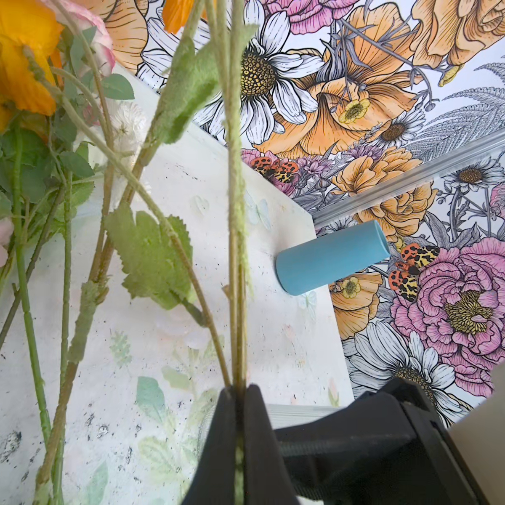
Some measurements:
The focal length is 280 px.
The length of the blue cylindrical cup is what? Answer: 0.22m or so.
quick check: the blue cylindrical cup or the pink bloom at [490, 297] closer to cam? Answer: The blue cylindrical cup is the nearer one.
